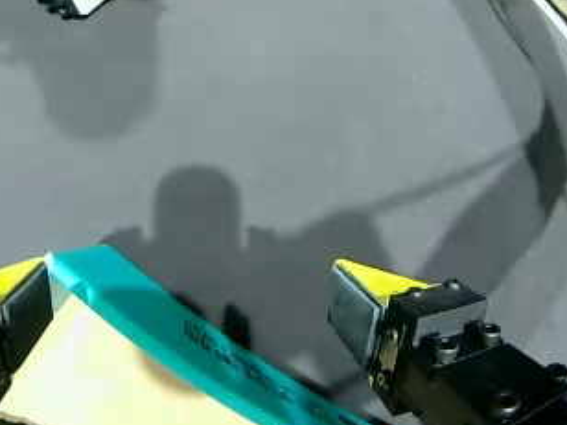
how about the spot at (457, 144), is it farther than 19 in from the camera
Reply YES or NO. NO.
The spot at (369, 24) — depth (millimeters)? 367 mm.
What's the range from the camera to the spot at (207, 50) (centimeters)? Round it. 32 cm.
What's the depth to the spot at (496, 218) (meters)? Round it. 0.40 m.
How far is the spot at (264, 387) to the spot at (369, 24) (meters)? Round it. 0.35 m.
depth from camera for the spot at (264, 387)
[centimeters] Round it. 23 cm.
